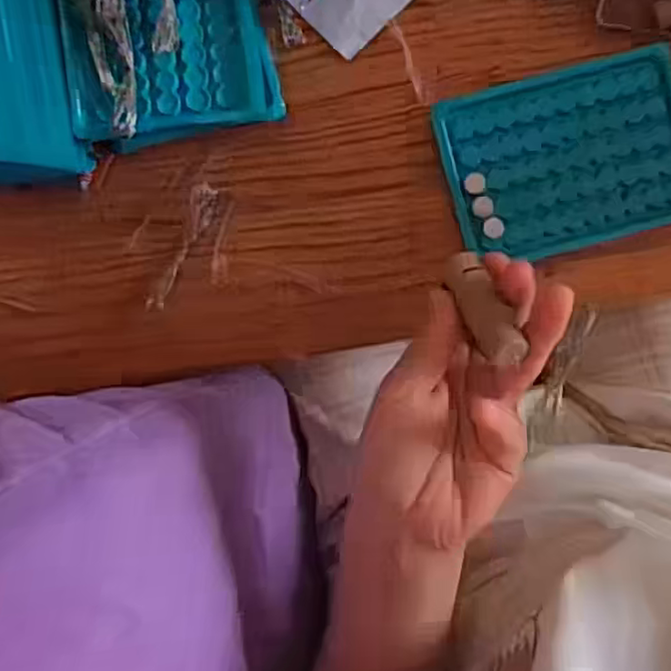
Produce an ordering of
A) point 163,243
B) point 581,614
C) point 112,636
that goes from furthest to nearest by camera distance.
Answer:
point 163,243
point 581,614
point 112,636

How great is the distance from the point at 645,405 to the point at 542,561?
108 millimetres

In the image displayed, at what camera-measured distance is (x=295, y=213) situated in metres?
0.357

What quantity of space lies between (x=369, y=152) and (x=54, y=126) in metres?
0.153

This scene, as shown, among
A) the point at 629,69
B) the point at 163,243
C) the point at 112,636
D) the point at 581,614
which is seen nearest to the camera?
the point at 112,636

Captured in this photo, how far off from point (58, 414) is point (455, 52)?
0.268 m

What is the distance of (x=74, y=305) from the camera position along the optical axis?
37.2 centimetres

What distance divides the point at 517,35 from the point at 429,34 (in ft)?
0.157

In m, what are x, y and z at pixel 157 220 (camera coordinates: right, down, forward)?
(-0.095, -0.065, 0.365)

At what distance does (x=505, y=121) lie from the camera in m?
0.331

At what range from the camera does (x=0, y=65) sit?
0.285 meters

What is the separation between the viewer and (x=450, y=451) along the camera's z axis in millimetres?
270

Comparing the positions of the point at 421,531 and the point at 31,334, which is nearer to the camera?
the point at 421,531

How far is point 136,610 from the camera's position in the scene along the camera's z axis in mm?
264

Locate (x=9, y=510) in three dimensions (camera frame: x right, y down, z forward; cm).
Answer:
(-10.1, 5.4, 22.9)

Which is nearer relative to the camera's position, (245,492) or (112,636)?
(112,636)

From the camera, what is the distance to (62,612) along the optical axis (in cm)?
23.9

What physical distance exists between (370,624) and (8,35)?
305mm

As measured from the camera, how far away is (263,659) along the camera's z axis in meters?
0.360

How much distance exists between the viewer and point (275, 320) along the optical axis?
1.206 ft

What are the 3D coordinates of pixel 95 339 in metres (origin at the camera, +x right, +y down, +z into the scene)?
(-0.127, 0.000, 0.375)

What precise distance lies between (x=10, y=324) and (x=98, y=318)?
48 mm

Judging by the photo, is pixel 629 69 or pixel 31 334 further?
pixel 31 334
